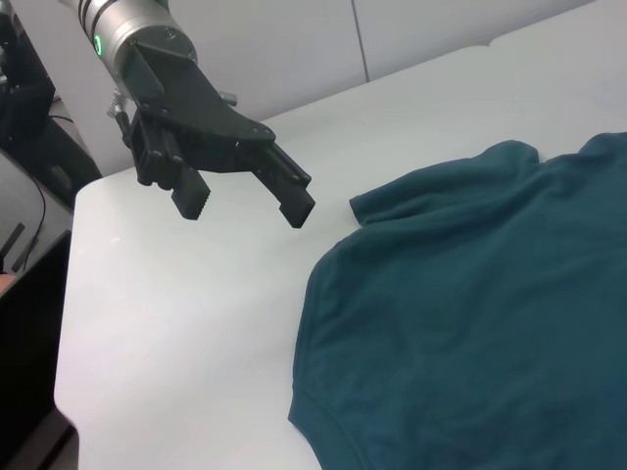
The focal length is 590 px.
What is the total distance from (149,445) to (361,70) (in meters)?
0.576

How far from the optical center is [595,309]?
1.366 ft

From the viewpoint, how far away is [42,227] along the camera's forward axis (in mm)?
1799

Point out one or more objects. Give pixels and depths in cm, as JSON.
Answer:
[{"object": "shirt", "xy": [470, 324], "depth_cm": 43.4}]

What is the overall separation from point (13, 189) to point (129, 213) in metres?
1.198

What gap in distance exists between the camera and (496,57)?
0.790m

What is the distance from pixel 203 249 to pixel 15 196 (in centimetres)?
135.1

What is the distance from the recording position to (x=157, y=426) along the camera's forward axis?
43.6 centimetres

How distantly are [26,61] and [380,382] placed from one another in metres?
1.291

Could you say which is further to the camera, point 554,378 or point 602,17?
point 602,17

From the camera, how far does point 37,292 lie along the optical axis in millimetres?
693

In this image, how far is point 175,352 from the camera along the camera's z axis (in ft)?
1.621

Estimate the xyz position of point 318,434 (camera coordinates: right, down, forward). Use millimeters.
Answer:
(-1, 131, 393)

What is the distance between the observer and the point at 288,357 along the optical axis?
1.500 feet

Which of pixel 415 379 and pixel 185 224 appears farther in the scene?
pixel 185 224

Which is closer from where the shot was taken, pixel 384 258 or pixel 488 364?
pixel 488 364

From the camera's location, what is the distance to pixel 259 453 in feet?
1.294

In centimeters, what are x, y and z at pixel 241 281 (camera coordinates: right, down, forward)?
(-7.2, 4.2, 54.8)
